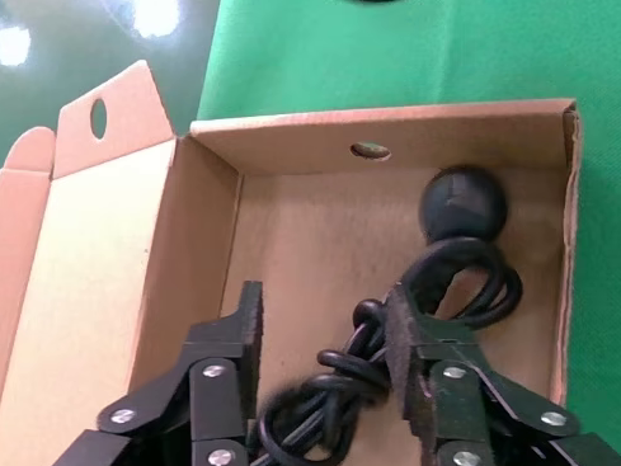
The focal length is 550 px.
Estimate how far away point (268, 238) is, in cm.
30.4
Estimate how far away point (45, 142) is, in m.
0.383
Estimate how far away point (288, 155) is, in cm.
28.5
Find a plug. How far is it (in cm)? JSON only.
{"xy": [462, 201], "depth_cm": 23.9}
